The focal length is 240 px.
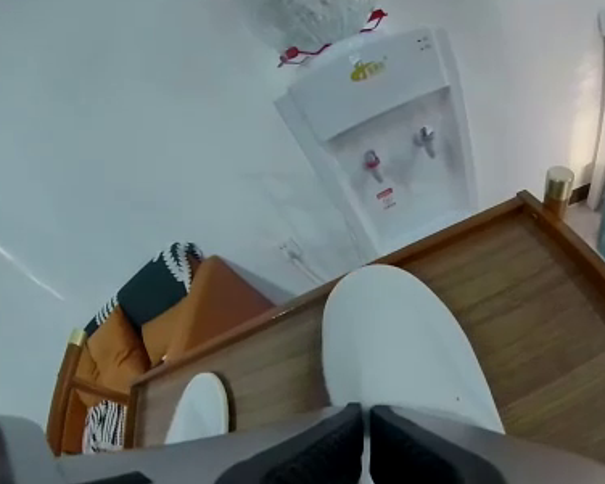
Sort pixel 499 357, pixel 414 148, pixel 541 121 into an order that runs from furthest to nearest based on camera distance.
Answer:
pixel 541 121, pixel 414 148, pixel 499 357

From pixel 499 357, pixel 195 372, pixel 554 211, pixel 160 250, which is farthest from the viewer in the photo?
pixel 160 250

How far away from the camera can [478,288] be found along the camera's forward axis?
6.35 inches

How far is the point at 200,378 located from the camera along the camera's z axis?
277mm

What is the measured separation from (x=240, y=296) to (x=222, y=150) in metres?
0.525

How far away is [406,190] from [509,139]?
20.92 inches

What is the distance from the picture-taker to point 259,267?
3.245ft

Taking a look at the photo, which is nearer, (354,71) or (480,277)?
(480,277)

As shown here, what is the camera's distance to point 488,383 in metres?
0.113

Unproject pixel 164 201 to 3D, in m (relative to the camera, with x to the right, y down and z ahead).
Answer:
(-0.460, -0.142, 0.811)

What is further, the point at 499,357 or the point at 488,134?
the point at 488,134

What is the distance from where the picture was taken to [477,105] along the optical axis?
56.8 centimetres

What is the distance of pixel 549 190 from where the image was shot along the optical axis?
0.140 meters

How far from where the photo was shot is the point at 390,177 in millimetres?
460

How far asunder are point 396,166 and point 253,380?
1.404 feet

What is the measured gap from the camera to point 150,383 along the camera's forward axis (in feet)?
1.173

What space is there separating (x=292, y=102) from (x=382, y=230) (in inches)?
12.72

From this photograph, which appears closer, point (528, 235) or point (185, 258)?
point (528, 235)

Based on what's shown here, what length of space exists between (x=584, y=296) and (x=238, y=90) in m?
0.765

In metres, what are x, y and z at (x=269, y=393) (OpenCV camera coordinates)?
(-0.040, 0.148, 0.219)

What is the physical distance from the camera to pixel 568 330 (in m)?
0.095

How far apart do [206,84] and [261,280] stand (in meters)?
0.717

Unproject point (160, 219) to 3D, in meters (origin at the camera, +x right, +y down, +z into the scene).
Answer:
(-0.503, -0.090, 0.852)
